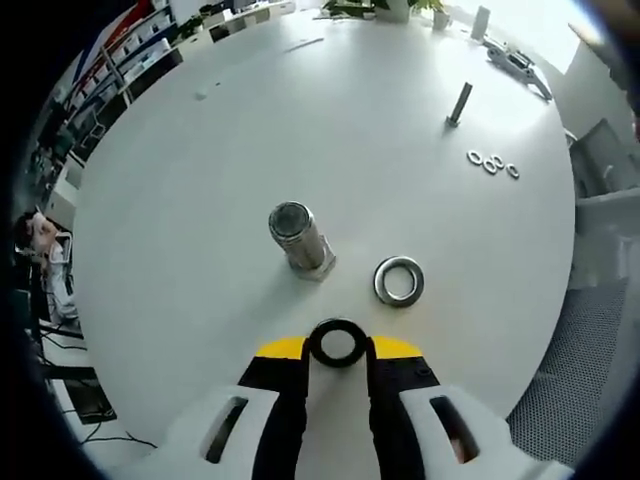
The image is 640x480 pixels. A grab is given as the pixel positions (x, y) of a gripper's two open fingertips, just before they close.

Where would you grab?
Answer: [[268, 262], [340, 230]]

